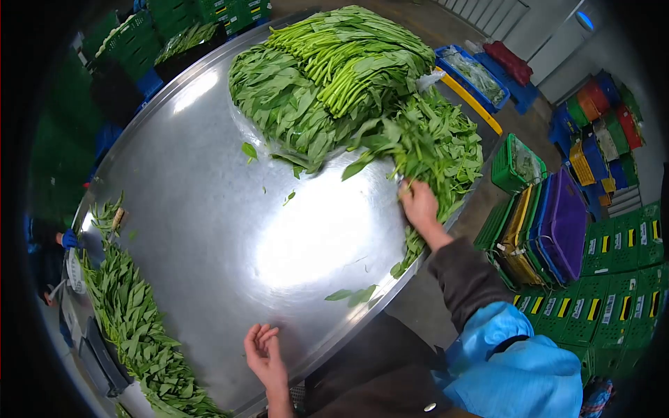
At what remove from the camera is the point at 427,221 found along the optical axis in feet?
1.503

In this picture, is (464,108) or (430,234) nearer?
(430,234)

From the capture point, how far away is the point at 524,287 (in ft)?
3.570

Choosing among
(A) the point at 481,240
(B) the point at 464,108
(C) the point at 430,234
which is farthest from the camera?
(A) the point at 481,240

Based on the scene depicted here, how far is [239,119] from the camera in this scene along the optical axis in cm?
49.4

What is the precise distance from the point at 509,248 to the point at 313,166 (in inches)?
47.40

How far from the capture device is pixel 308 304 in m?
0.458

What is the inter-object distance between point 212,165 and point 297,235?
32.0cm

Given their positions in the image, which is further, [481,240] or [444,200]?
[481,240]

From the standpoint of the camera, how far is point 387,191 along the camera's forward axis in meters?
0.547

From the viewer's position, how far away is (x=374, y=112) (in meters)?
0.546

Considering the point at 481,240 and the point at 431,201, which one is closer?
the point at 431,201

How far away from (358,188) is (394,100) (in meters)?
0.304

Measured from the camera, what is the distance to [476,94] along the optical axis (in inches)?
45.97

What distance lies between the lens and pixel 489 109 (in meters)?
1.201

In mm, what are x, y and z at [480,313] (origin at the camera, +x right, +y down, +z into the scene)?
(194, 156, 258)

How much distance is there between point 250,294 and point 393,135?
1.714 ft

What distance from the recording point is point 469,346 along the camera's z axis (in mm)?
222

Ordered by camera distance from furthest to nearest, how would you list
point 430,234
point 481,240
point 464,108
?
1. point 481,240
2. point 464,108
3. point 430,234

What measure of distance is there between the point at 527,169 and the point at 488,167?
44.6cm

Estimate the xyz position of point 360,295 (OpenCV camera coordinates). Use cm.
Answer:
(1.9, 20.0, 48.4)

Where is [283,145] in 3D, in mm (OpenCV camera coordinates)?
(-163, -157, 476)

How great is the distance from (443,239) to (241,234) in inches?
18.37
